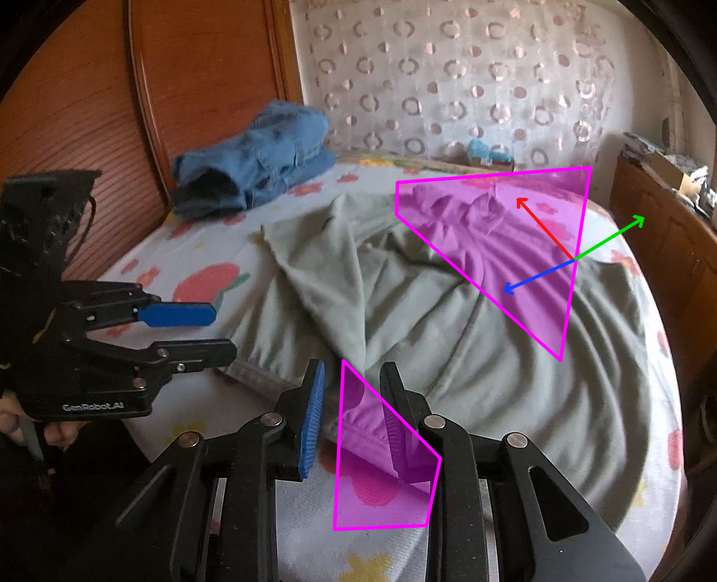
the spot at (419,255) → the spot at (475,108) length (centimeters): 192.8
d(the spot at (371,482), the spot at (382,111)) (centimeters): 219.5
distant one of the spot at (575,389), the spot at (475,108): spot at (475,108)
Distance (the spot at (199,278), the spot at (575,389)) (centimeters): 32.7
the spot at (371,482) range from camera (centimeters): 10.9
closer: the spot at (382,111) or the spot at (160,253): spot at (160,253)
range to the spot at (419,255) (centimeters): 21.2
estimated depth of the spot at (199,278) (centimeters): 25.1
